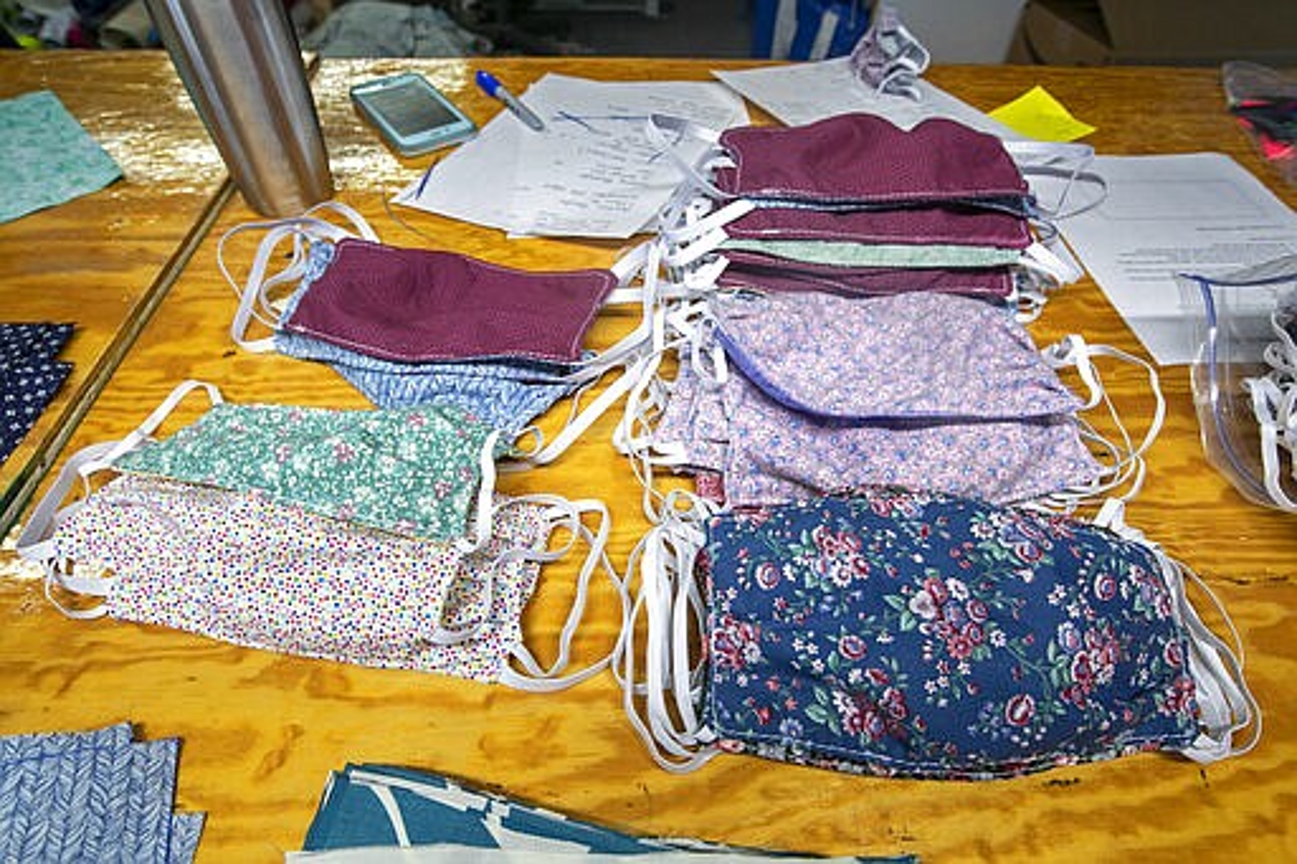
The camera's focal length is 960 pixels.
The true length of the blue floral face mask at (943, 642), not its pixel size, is 231 mm.
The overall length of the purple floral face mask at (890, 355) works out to 183 mm.
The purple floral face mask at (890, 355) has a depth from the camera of 476 mm.
